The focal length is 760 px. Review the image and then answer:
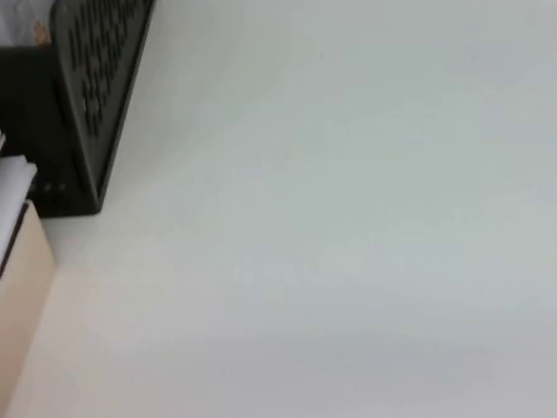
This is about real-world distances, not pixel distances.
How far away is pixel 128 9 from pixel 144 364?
9.66 inches

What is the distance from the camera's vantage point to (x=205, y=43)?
50.6cm

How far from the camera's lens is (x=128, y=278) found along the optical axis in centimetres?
34.7

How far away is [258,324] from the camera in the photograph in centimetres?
32.3

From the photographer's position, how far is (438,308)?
32.6cm

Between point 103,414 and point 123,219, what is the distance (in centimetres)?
11.1

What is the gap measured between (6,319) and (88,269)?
0.186ft

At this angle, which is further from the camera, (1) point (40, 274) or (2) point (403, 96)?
(2) point (403, 96)

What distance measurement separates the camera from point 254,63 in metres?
0.484

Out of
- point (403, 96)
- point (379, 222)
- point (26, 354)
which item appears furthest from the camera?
point (403, 96)

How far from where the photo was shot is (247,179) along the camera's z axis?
0.396 m

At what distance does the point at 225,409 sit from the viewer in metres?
0.293

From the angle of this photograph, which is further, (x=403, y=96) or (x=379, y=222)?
(x=403, y=96)

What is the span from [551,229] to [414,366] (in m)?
0.109

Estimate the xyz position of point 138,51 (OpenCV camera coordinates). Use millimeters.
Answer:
(-89, -100, 489)

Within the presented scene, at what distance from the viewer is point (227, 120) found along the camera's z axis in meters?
0.438

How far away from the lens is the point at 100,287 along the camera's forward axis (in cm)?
34.4

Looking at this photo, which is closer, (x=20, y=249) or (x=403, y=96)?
(x=20, y=249)

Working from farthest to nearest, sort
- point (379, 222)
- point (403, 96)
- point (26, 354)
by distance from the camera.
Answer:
point (403, 96)
point (379, 222)
point (26, 354)

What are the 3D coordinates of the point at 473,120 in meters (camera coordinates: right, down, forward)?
(0.112, -0.051, 0.430)

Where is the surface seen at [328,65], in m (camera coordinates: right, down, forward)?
(0.032, -0.091, 0.480)

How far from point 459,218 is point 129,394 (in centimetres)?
17.5

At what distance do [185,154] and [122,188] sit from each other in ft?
0.133
